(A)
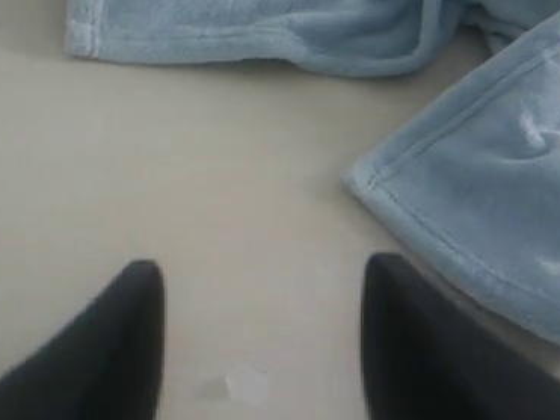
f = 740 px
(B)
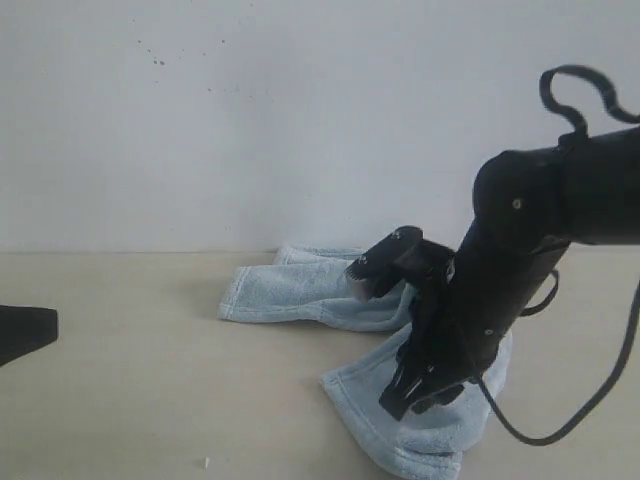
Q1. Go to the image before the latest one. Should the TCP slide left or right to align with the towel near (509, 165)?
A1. right

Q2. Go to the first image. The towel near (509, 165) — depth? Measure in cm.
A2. 44.2

